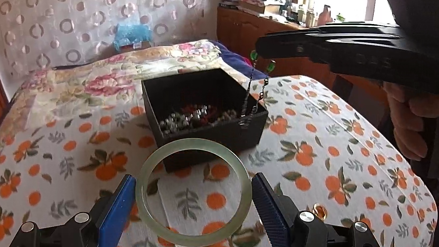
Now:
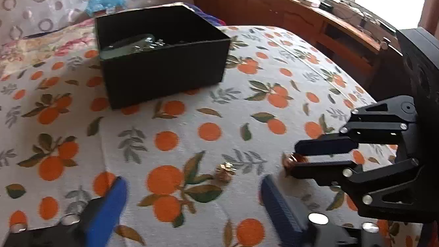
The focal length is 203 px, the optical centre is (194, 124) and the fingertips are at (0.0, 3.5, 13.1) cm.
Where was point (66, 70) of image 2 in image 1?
[115, 126]
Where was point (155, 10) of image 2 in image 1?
[195, 74]
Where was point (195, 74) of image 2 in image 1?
[238, 142]
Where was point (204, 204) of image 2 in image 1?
out of view
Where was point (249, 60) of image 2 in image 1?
[280, 119]
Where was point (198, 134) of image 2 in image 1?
[240, 194]
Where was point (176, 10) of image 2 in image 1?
[214, 73]
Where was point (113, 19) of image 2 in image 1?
[157, 83]
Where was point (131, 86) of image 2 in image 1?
[185, 155]
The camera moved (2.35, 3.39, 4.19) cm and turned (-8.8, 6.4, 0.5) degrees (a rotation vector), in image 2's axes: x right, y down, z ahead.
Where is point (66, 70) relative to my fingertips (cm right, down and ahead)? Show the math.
In image 1: (115, 126)
Lens distortion: too large to triangulate
Estimated depth ≈ 22.7 cm
Right of the camera ≈ -17.2 cm
Down from the camera ≈ -7.4 cm
From the fingertips = (right, down, depth) - fingertips = (-17.2, -7.4, 22.7) - (0.0, 3.5, 13.1) = (-17.2, -10.9, 9.6) cm
Between the fingers? no
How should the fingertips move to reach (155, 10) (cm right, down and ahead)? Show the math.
In image 1: (195, 74)
Lens distortion: too large to triangulate
Estimated depth ≈ 24.3 cm
Right of the camera ≈ -5.3 cm
Down from the camera ≈ -15.7 cm
From the fingertips = (right, down, depth) - fingertips = (-5.3, -15.7, 24.3) - (0.0, 3.5, 13.1) = (-5.3, -19.2, 11.2) cm
Between the fingers? no
